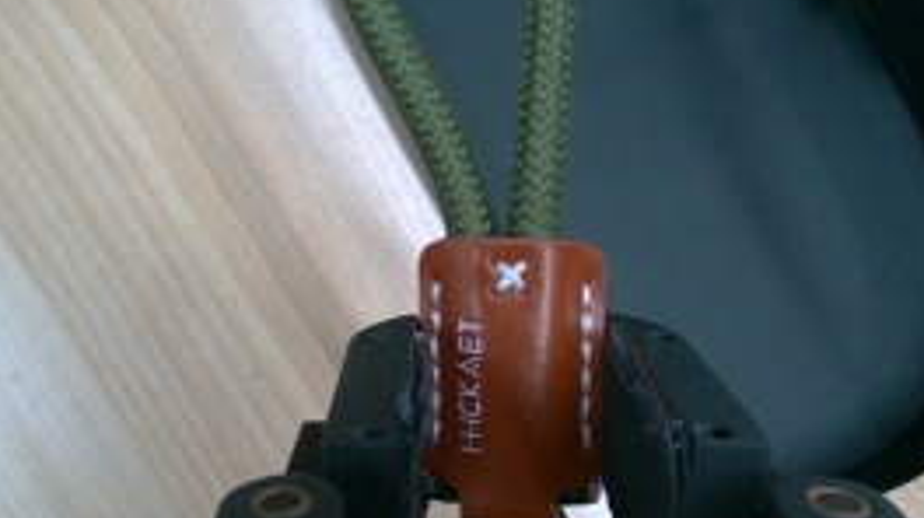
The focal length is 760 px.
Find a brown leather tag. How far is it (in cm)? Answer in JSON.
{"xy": [512, 292], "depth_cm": 9.1}
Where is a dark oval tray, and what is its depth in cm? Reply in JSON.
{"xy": [806, 204], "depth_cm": 25.0}
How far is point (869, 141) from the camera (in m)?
0.25
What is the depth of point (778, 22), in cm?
25.2
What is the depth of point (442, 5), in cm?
24.6
